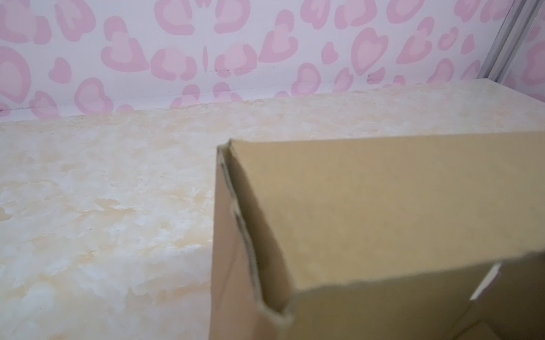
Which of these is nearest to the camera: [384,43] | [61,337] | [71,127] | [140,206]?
[61,337]

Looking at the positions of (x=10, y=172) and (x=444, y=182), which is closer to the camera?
(x=444, y=182)

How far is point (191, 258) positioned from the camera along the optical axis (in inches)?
10.21

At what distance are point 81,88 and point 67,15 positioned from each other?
97 millimetres

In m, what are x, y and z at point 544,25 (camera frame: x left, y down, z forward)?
(-0.488, -0.239, 0.684)

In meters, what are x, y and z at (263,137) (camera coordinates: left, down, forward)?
(0.017, -0.041, 0.452)

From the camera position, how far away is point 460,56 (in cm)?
71.8

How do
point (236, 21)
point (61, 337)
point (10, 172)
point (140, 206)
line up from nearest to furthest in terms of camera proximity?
point (61, 337)
point (140, 206)
point (10, 172)
point (236, 21)

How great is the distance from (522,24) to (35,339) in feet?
2.910

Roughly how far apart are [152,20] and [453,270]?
518 millimetres

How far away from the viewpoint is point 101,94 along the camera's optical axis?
19.37 inches

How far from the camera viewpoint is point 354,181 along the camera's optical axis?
87mm

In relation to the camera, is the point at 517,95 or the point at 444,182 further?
the point at 517,95

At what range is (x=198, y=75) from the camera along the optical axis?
1.768 ft

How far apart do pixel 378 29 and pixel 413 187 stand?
1.961 feet

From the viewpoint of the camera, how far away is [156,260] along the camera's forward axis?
0.254 metres

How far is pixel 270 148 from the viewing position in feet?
0.305

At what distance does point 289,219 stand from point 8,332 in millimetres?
245

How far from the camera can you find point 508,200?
0.309 feet

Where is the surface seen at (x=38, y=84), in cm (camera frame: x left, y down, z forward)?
(36.6, -12.5, 45.1)

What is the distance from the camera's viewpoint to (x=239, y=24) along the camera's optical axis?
1.725 ft

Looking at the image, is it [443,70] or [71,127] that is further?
[443,70]

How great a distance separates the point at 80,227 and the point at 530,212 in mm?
315
